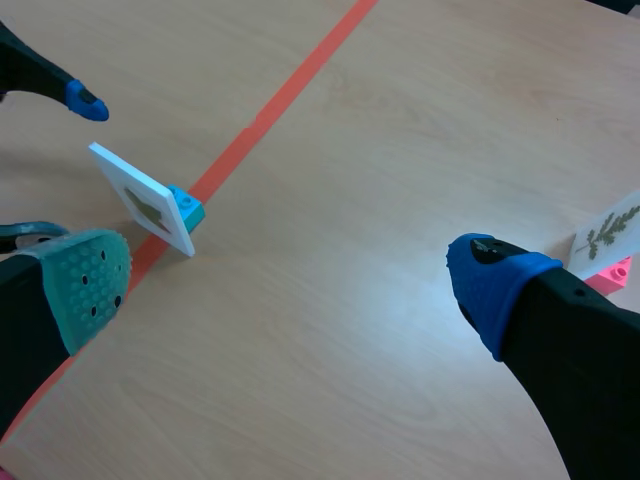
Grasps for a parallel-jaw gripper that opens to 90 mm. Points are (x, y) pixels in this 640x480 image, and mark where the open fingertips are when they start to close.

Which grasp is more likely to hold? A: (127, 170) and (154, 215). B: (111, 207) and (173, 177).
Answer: B

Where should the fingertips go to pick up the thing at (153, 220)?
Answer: [[119, 216], [161, 169]]

